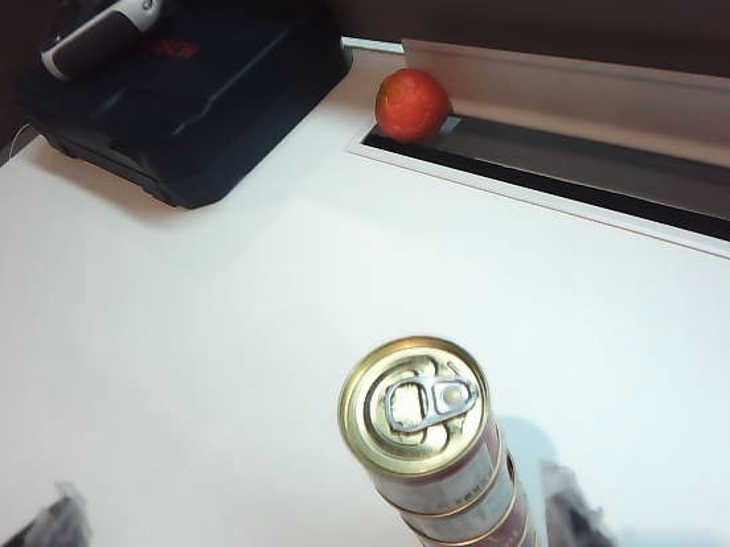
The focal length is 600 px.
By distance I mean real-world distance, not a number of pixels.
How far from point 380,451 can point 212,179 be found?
18.68 inches

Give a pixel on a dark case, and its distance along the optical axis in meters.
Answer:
[183, 81], 0.652 meters

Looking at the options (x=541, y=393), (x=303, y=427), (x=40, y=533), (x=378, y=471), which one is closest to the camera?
(x=40, y=533)

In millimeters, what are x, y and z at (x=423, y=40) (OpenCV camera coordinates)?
(59, -235, 606)

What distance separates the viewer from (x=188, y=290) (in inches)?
22.78

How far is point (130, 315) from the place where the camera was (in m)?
0.583

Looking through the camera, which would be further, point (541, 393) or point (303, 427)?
point (303, 427)

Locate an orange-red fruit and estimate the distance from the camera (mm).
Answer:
(413,102), 565 mm

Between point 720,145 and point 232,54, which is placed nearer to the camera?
point 720,145

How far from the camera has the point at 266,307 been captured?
527 mm

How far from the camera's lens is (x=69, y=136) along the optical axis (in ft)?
2.451

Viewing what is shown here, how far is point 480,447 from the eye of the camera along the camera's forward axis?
0.678ft

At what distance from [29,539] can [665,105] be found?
507 mm

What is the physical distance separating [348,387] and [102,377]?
0.390 meters

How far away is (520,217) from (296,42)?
0.318 metres

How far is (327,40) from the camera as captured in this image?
26.33 inches

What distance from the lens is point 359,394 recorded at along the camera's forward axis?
224mm

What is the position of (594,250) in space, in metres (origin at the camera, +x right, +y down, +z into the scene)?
(0.171, -0.017, 0.449)

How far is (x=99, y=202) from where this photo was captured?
73.7 cm
